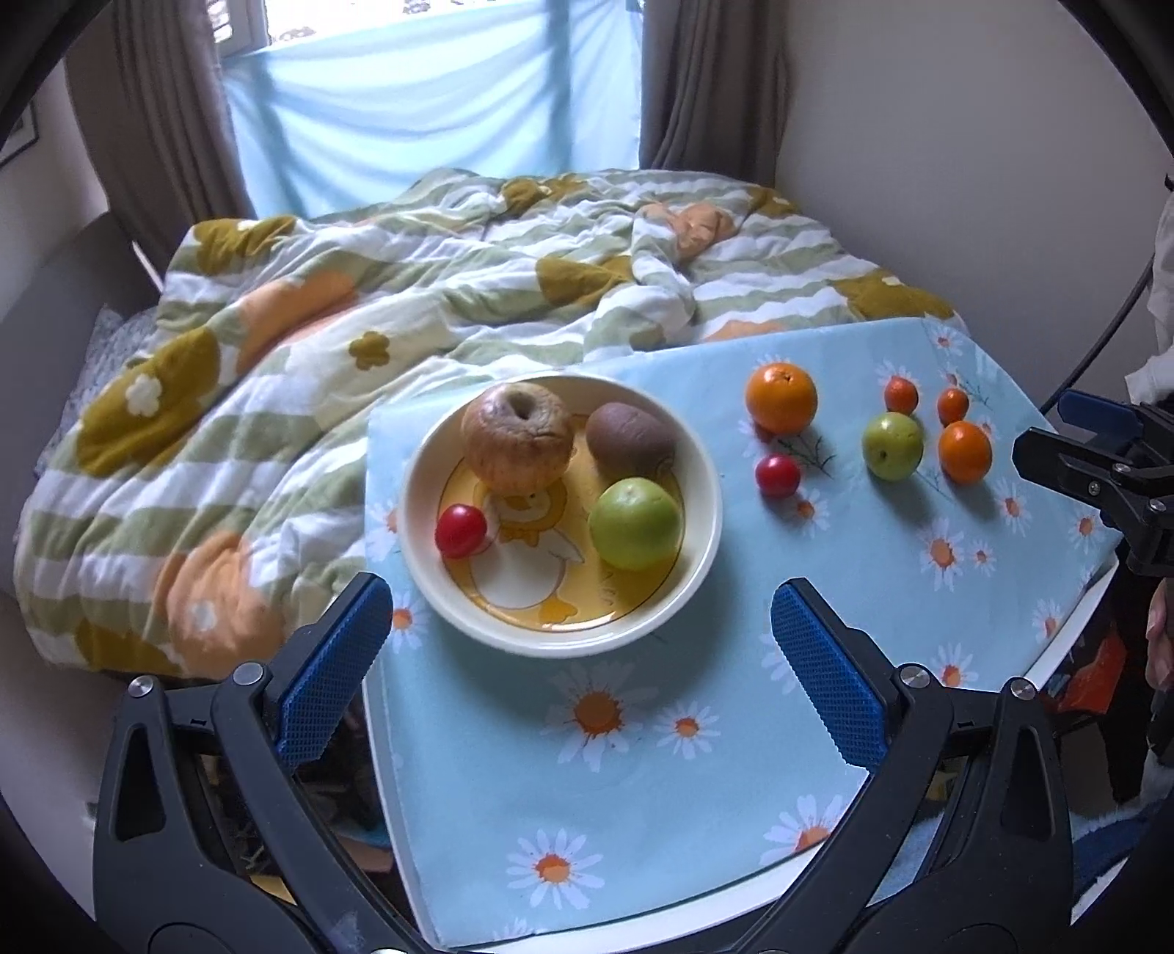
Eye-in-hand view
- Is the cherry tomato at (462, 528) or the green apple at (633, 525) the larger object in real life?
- The green apple.
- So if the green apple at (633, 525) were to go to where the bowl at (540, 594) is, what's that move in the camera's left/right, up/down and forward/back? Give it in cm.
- 5.3 cm left, 4.6 cm down, 1.9 cm forward.
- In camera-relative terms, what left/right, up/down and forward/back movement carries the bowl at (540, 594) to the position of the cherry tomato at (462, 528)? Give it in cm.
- 4.6 cm left, 4.0 cm up, 0.1 cm forward.
